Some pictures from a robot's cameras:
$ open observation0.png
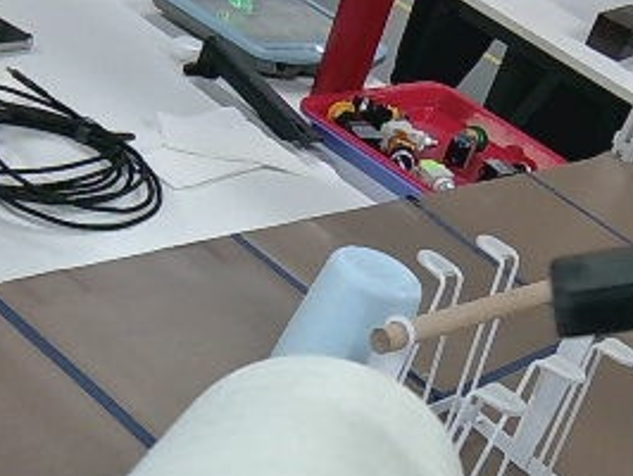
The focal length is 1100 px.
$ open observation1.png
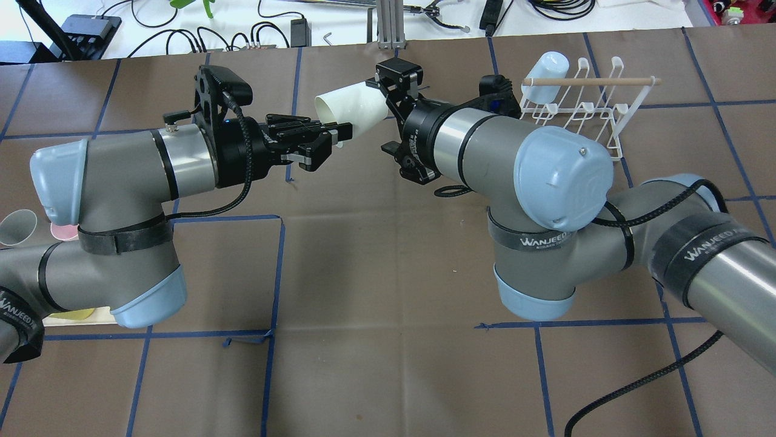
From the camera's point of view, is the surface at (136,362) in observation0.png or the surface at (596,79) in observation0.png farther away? surface at (596,79) in observation0.png
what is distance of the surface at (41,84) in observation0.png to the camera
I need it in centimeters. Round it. 125
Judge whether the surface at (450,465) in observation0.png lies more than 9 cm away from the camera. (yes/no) yes
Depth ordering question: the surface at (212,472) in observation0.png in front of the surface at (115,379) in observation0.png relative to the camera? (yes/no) yes
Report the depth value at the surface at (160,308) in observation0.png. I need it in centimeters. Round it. 82
